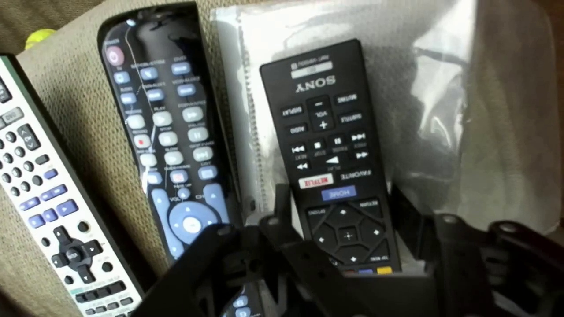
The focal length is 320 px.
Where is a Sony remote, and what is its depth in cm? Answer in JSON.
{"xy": [326, 132], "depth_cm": 14.8}
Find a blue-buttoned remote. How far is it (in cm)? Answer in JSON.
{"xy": [176, 128], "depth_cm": 14.8}
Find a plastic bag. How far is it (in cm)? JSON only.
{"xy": [419, 97], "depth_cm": 15.1}
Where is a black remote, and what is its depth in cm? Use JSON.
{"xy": [331, 154], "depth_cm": 15.0}
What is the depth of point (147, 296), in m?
0.086
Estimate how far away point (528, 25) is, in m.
0.171
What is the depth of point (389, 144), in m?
0.159
